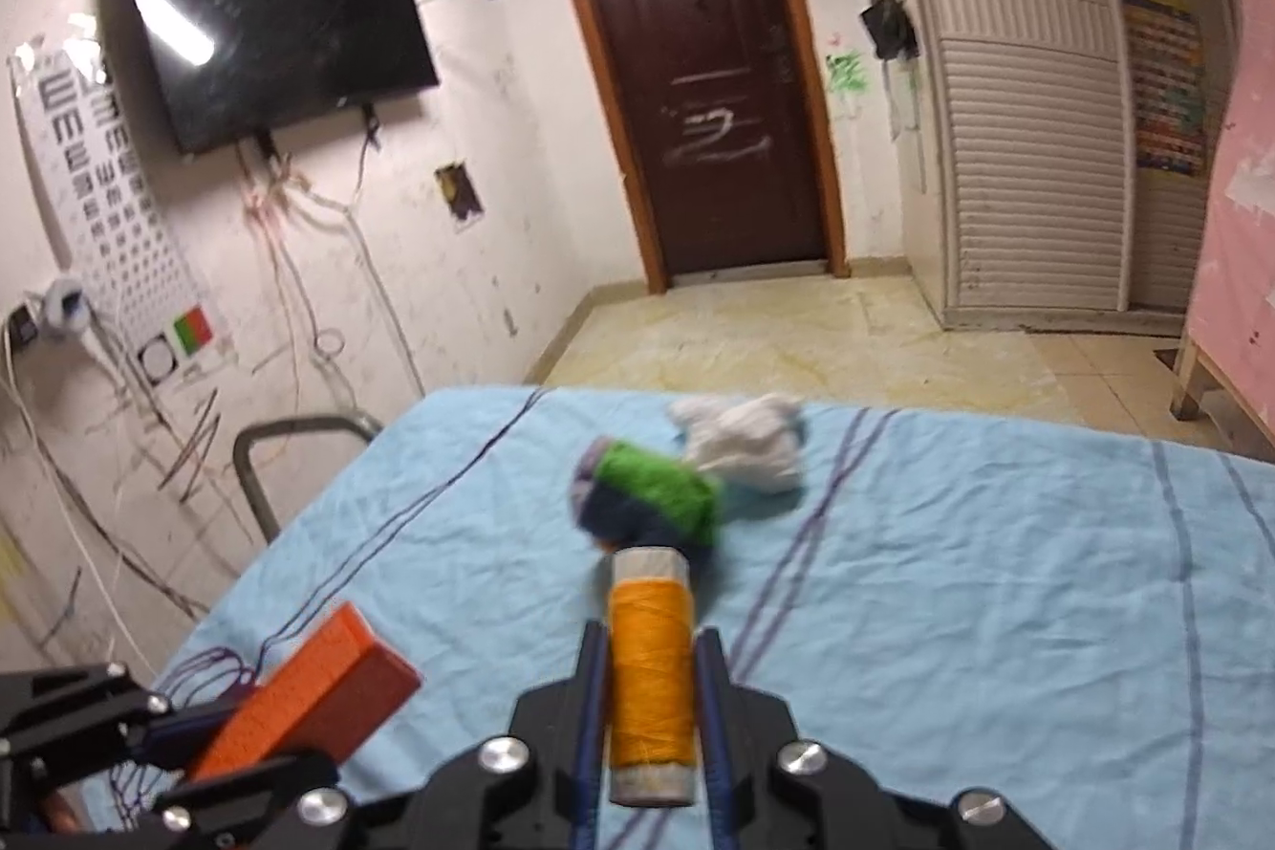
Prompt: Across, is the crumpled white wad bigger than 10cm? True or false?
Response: false

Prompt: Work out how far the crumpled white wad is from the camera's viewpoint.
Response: 24.8cm

